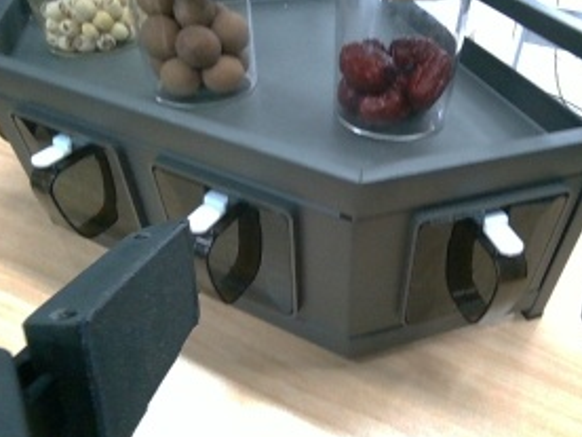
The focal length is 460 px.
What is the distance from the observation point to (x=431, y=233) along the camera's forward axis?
0.596 ft

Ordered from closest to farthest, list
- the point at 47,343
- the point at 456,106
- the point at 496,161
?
the point at 47,343 → the point at 496,161 → the point at 456,106

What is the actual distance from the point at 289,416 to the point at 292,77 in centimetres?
18.0

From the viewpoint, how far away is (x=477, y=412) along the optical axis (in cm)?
21.5

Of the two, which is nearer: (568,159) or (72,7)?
(568,159)

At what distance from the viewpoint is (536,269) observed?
0.223m

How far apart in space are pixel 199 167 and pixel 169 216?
0.045 meters

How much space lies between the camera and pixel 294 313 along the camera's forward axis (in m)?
0.229

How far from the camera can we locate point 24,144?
0.904 feet

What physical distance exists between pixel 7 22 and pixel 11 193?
5.06 inches

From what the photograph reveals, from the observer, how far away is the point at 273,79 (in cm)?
26.3

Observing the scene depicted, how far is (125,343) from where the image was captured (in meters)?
0.074

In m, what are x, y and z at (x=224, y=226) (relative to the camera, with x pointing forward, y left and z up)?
(0.196, 0.027, -0.004)

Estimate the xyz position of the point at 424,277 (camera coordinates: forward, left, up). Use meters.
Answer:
(0.199, -0.060, -0.026)

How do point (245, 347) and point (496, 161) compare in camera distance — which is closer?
point (496, 161)

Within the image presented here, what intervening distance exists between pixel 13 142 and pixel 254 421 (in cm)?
20.9

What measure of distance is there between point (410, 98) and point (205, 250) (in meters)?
0.109

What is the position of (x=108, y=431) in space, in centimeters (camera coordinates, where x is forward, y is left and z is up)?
(6.9, 2.6, -3.1)

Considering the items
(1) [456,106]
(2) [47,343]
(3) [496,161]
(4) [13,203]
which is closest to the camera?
(2) [47,343]

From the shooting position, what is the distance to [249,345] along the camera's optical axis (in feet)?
0.829

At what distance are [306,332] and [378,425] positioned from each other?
0.057 m

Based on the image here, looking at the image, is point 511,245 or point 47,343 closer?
point 47,343

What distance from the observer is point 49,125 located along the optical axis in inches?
9.57
